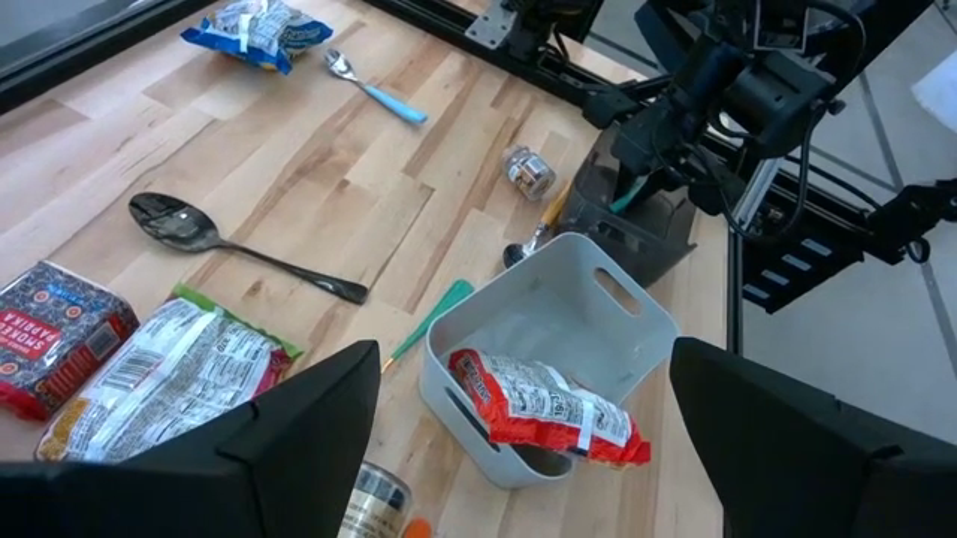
Lining my fingers up with the pale grey bin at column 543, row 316 takes a sideways move of 4.8 centimeters right.
To be level with the black spoon, the gripper must still advance 28.3 centimeters.
The end effector reaches the red ramen packet at column 540, row 411 with its fingertips after moving 2.5 centimeters right, 12.9 centimeters down and 15.8 centimeters forward.
Looking through the camera, the pale grey bin is about 47.1 centimeters away.
Laterally, the black spoon lies away from the gripper tips by 25.9 centimeters left.
